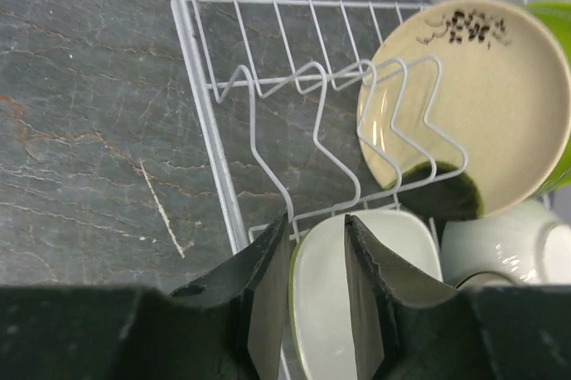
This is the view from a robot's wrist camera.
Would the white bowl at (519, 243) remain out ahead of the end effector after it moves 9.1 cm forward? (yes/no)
no

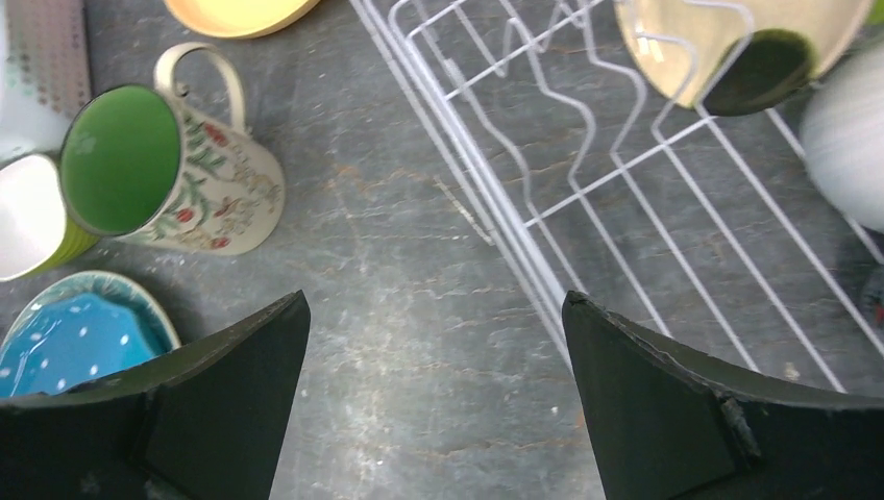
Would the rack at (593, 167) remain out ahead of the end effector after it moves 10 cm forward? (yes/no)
yes

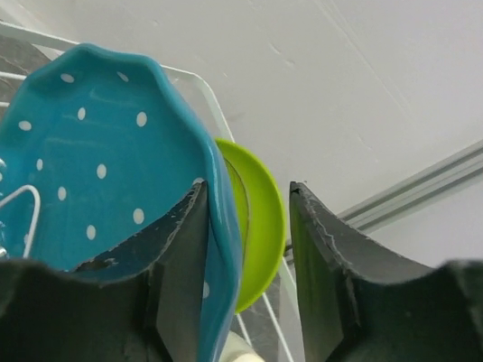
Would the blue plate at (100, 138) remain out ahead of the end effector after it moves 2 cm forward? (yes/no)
yes

